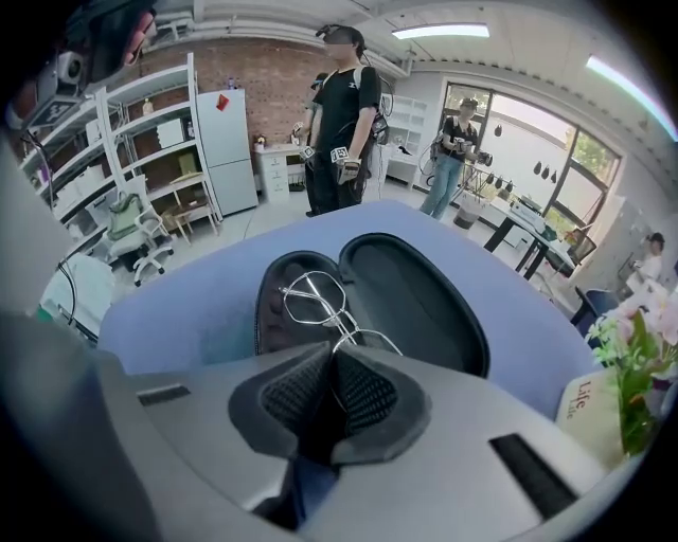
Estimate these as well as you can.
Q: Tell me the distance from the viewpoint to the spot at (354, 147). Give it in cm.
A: Estimated at 75 centimeters.
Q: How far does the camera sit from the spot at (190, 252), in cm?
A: About 143 centimeters.
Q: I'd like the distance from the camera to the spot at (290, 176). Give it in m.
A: 2.68 meters from the camera.
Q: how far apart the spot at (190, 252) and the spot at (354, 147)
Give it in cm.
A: Just about 192 centimeters.
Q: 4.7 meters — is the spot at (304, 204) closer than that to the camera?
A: yep
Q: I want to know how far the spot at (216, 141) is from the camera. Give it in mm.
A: Around 1283 millimeters.
